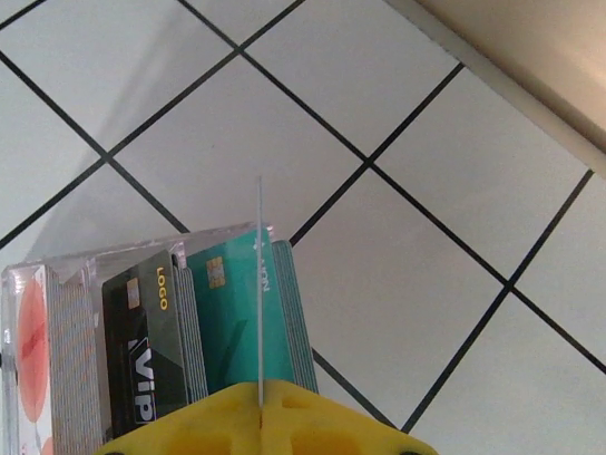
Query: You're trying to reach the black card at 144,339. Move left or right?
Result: Left.
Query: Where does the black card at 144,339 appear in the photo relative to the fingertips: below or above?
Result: Above.
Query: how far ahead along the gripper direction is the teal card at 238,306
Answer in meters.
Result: 0.053 m.
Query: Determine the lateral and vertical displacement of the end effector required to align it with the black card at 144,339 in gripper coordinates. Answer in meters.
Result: Left 0.039 m, down 0.027 m.
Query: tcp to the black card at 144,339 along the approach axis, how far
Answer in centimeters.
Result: 5.5 cm.
